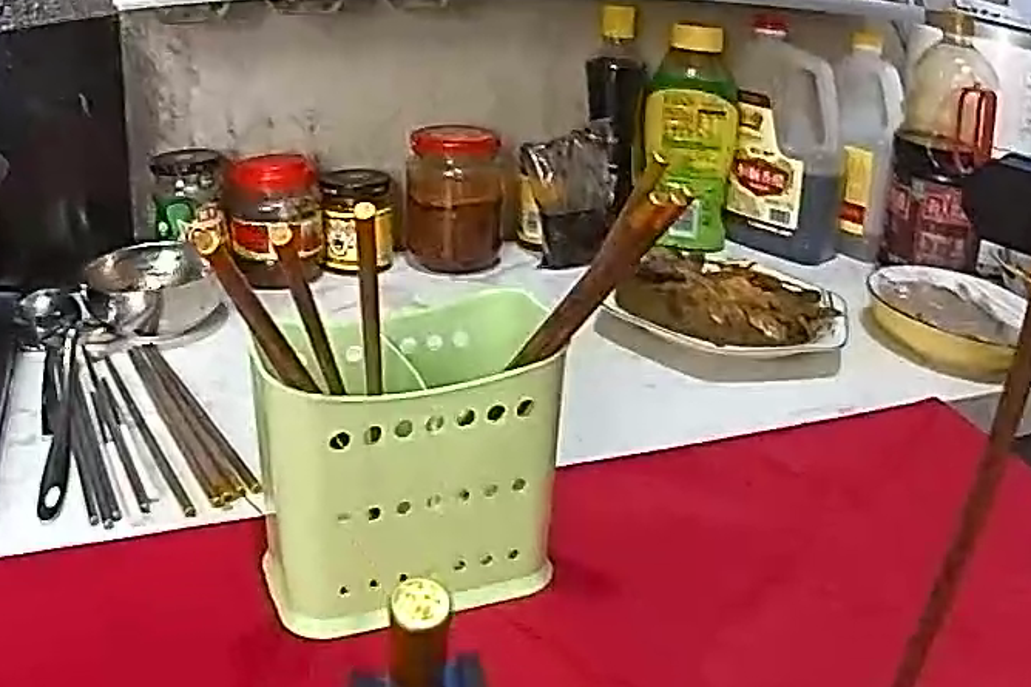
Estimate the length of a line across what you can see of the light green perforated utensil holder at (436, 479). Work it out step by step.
Real size ≈ 13.6 cm
Edges: (266, 494), (556, 433)
Size in the image = √((556 − 266)² + (494 − 433)²) = 296 px
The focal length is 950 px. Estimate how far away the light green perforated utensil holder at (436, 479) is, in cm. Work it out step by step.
Distance from the camera = focal length × real size / size in the image = 950 × 13.6 / 296 = 43.6 cm
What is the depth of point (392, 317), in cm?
47.4
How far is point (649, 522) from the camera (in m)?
0.534
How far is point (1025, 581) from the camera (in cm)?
47.5
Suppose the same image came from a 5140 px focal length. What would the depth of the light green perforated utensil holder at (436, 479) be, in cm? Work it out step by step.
Distance from the camera = focal length × real size / size in the image = 5140 × 13.6 / 296 = 236.2 cm
